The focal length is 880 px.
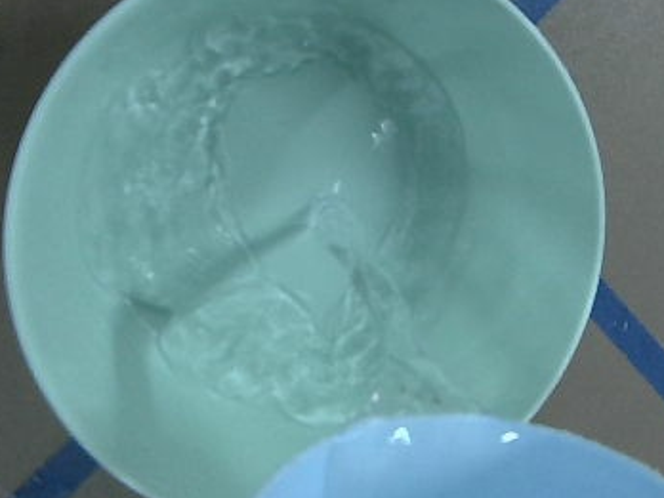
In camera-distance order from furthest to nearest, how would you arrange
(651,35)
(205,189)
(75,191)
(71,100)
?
(651,35), (205,189), (75,191), (71,100)

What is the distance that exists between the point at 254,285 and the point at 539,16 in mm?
99

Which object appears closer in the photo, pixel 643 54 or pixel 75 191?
pixel 75 191

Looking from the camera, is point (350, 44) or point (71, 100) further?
point (350, 44)

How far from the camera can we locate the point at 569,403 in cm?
24.6

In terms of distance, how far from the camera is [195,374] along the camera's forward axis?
209 mm

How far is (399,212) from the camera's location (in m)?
0.215

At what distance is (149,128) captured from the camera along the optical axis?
0.633 feet

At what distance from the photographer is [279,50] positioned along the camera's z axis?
199 mm

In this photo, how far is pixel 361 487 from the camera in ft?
0.532

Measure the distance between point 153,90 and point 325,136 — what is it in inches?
1.65

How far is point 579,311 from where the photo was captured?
0.624ft

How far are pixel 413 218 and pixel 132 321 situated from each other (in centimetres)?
7.0

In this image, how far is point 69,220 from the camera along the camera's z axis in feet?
0.601

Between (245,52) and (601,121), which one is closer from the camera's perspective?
(245,52)

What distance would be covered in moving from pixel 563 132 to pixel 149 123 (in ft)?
0.294

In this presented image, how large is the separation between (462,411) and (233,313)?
5.8cm

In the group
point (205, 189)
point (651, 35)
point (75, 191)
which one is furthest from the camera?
point (651, 35)

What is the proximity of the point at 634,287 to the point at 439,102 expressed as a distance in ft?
0.278

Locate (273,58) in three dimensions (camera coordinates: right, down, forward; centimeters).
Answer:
(-1.3, -4.4, 19.9)

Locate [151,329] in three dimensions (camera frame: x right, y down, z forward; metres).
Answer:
(-0.041, 0.018, 0.204)

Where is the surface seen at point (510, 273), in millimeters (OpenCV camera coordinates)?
(42, 6, 204)

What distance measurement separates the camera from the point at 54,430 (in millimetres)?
212
